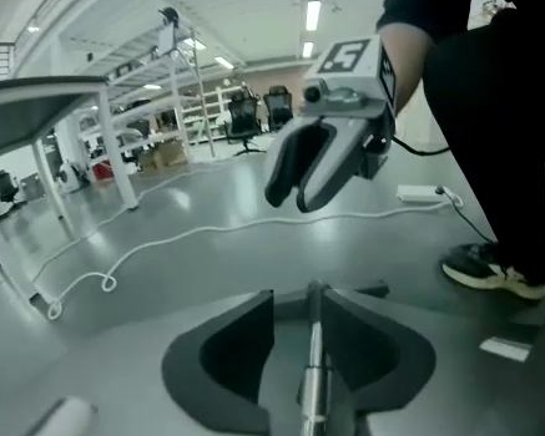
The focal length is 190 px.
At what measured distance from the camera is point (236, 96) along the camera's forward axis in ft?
9.22

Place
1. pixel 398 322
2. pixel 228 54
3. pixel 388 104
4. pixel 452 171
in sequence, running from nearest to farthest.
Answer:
pixel 398 322, pixel 388 104, pixel 452 171, pixel 228 54

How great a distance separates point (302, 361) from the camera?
0.28 m

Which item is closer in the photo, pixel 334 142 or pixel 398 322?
pixel 398 322

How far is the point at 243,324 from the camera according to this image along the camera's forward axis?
0.299 feet

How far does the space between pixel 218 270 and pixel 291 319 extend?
0.813 feet

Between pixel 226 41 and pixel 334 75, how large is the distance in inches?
214.16

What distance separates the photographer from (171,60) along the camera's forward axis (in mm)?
1416

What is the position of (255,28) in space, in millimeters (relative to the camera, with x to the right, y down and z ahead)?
(-533, -4158, 2982)

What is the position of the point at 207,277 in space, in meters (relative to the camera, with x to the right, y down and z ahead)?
(-0.175, 0.160, 0.496)

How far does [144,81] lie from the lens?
175.8 cm

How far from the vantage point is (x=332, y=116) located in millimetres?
163

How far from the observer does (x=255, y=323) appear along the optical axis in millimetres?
99

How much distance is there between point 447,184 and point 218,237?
106.9 centimetres

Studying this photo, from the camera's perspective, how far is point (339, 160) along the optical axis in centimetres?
13.2

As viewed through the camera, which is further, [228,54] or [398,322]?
[228,54]

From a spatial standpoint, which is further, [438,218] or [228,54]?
[228,54]

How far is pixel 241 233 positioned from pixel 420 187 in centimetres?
77.3

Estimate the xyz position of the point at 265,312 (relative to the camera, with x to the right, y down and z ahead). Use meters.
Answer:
(-0.005, 0.055, 0.106)

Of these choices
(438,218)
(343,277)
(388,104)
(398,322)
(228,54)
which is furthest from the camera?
(228,54)

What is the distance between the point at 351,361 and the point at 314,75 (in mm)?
249

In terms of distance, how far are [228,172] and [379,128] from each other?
1.31m

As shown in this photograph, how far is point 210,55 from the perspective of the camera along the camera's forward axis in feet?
12.32
